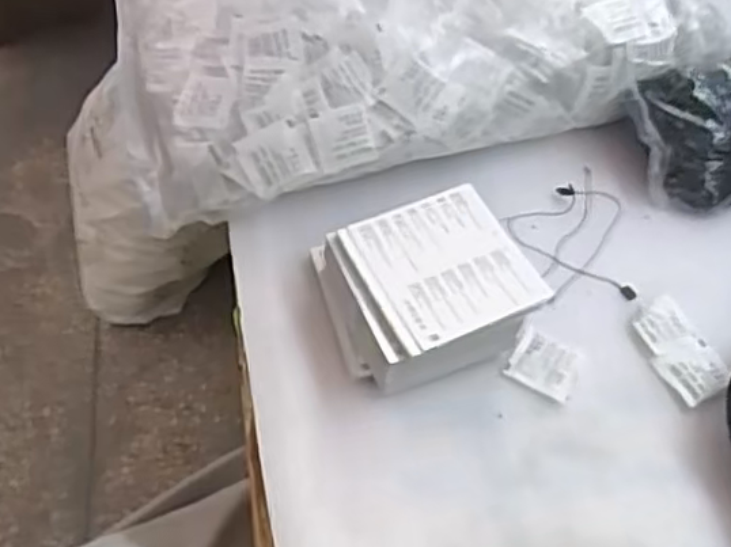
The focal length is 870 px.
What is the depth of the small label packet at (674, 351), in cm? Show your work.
Opposite edges: (640, 302), (716, 394)
Real size ≈ 7.7 cm
Size in the image = √((716 − 640)² + (394 − 302)²) = 119 px
Distance = focal length × real size ÷ size in the image = 870 × 7.7 ÷ 119 = 56.3 cm
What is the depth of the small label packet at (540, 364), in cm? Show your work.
Opposite edges: (513, 349), (575, 378)
Real size ≈ 4.3 cm
Size in the image = √((575 − 513)² + (378 − 349)²) = 68 px
Distance = focal length × real size ÷ size in the image = 870 × 4.3 ÷ 68 = 55.0 cm
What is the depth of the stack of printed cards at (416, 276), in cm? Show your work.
Opposite edges: (342, 358), (548, 285)
Real size ≈ 13.7 cm
Size in the image = √((548 − 342)² + (358 − 285)²) = 219 px
Distance = focal length × real size ÷ size in the image = 870 × 13.7 ÷ 219 = 54.4 cm
